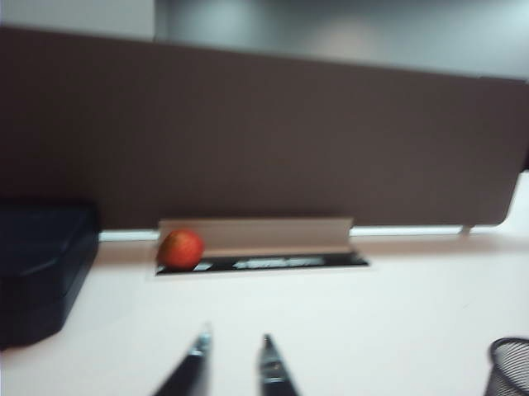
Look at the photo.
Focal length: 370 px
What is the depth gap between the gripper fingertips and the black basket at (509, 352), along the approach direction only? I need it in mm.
around 160 mm
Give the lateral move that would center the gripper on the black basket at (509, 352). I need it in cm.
right by 21.6 cm
